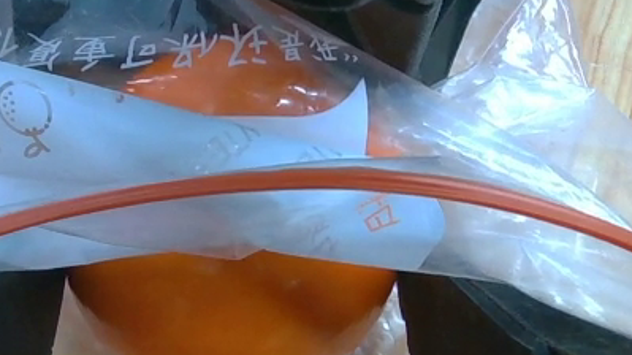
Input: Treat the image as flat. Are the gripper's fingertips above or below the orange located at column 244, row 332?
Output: above
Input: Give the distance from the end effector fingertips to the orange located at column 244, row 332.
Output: about 42 millimetres
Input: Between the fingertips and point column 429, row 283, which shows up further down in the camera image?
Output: point column 429, row 283
